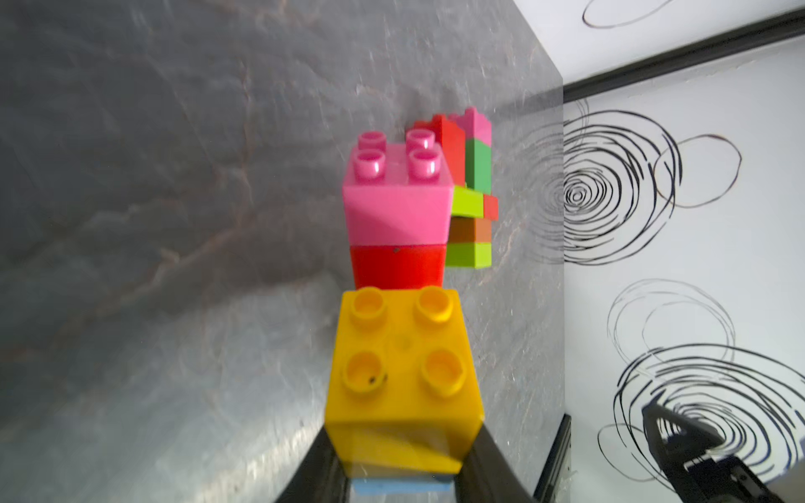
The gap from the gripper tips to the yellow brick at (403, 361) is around 1.5 in.
